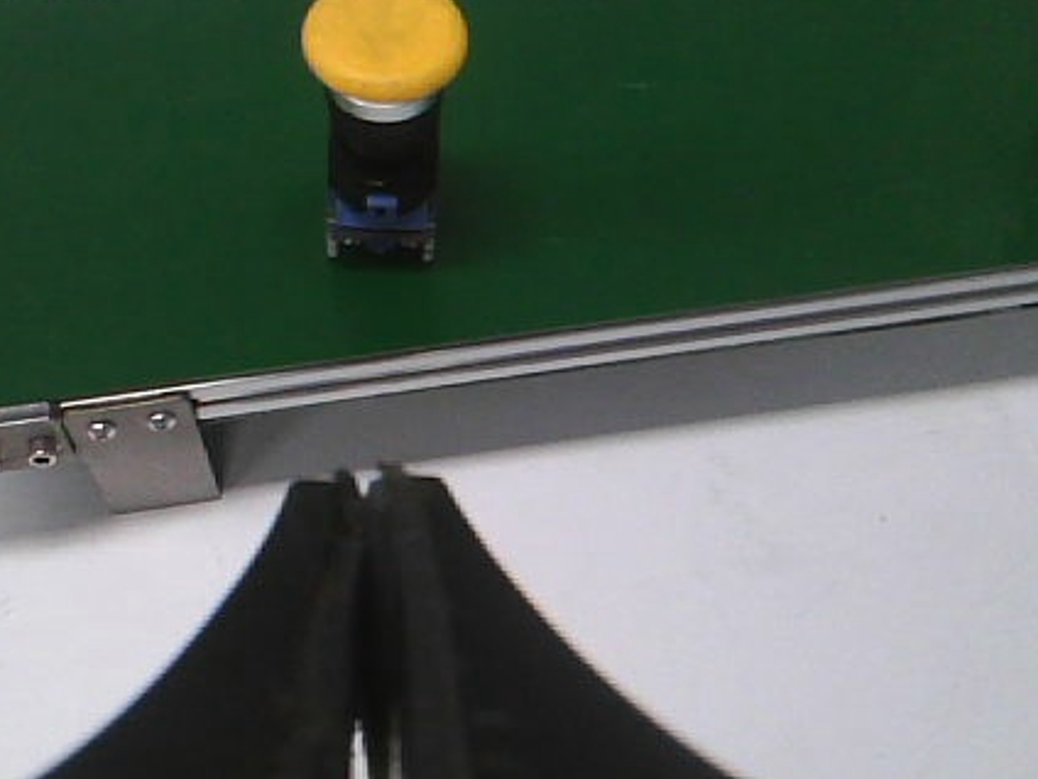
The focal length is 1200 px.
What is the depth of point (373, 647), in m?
0.108
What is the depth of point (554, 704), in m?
0.077
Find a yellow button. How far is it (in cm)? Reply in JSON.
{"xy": [388, 40], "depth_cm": 26.9}
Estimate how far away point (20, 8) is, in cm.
38.7
